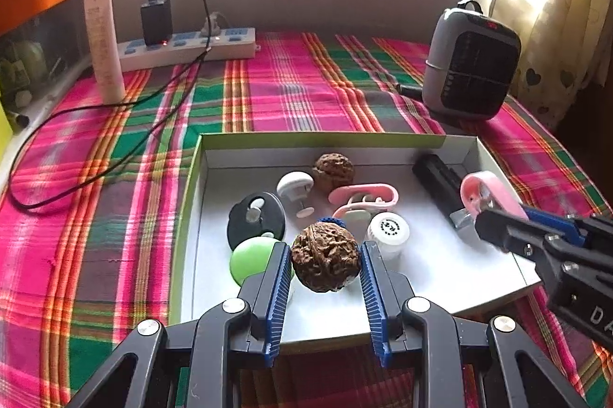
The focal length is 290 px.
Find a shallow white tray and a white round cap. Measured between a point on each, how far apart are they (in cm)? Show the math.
Shallow white tray: pixel (450, 267), depth ~ 18.3 cm
White round cap: pixel (388, 229), depth ~ 17.8 cm
Difference across the image ~ 5.7 cm
Depth difference = 18.3 - 17.8 = 0.5 cm
Total distance = sqrt(difference across the image**2 + depth difference**2) = sqrt(5.7**2 + 0.5**2) = 5.7 cm
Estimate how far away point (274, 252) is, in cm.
11.0
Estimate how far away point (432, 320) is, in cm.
7.0
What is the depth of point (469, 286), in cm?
17.3
